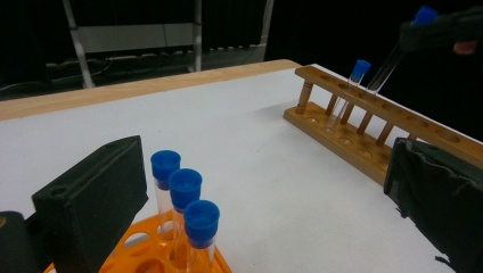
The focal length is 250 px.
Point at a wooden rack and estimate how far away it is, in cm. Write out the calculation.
Pixel: (362, 149)
Endpoints: (363, 172), (395, 105)
Size in pixels = √((395 - 363)² + (172 - 105)²) = 74 px
Actual size ≈ 9.1 cm
Distance from the camera = focal length · actual size / size in pixels = 250 · 9.1 / 74 = 30.7 cm
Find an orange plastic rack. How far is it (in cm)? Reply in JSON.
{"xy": [139, 253], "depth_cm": 16.0}
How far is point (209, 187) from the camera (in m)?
0.27
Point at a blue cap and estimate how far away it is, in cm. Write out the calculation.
Pixel: (202, 212)
Endpoints: (201, 200), (201, 248)
Size in pixels = 248 - 200 = 48 px
Actual size ≈ 2.2 cm
Distance from the camera = focal length · actual size / size in pixels = 250 · 2.2 / 48 = 11.5 cm
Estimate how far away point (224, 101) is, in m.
0.43
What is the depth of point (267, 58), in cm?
163.2
